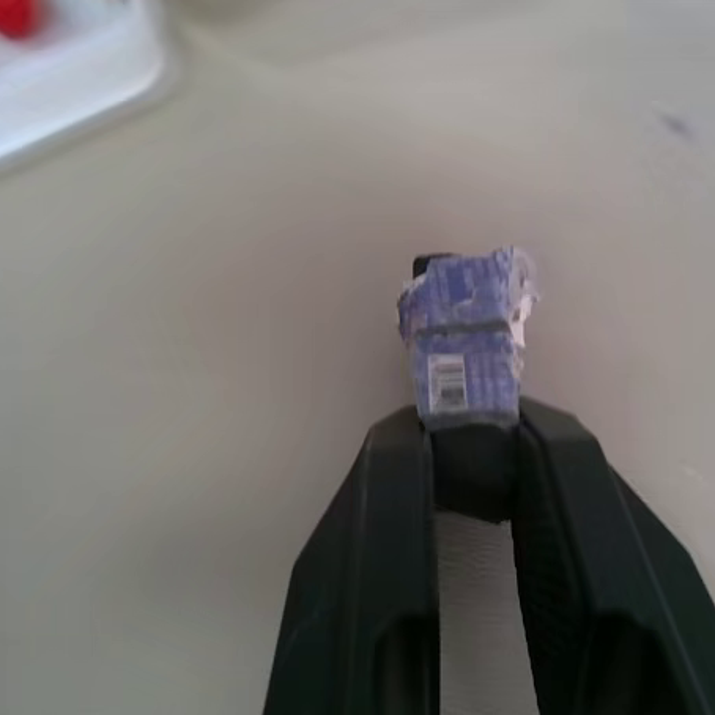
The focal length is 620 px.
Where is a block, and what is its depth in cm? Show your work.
Position in the image: (465, 339)
Endpoints: (404, 341), (524, 336)
Apparent size = sqrt((524 - 404)^2 + (341 - 336)^2) = 120 px
True size: about 1.8 cm
Depth = focal length * true size / apparent size = 620 * 1.8 / 120 = 9.3 cm
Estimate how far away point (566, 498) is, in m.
0.068
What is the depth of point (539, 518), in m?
0.071
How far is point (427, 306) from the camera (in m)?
0.094
